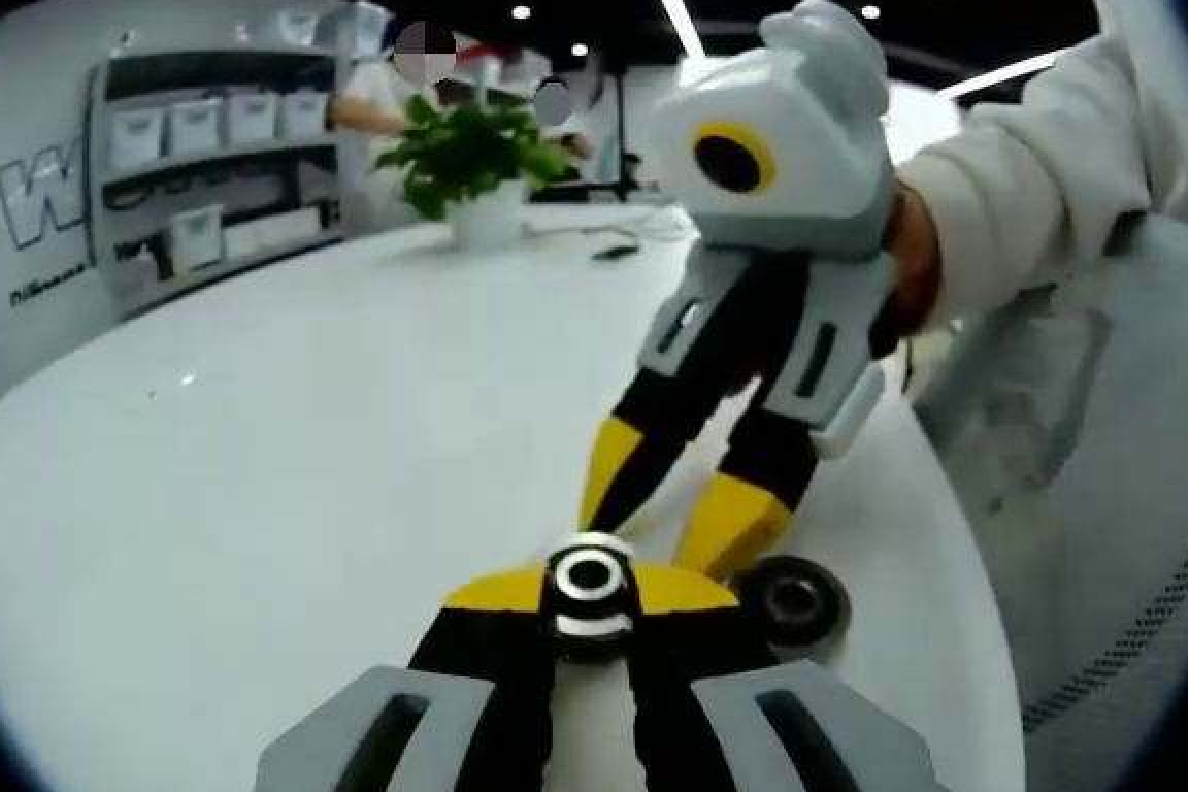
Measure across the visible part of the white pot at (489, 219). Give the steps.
True span: about 13.8 cm
Edges: (454, 231), (523, 208)
Span in the image = sqrt((523 - 454)^2 + (231 - 208)^2) = 73 px
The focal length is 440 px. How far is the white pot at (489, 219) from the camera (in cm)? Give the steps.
Depth = focal length * true span / span in the image = 440 * 13.8 / 73 = 83.2 cm
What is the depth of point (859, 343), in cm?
11.1
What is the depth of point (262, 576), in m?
0.13
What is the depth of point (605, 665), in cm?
11.0
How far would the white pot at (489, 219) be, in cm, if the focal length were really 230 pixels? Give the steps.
Depth = focal length * true span / span in the image = 230 * 13.8 / 73 = 43.5 cm
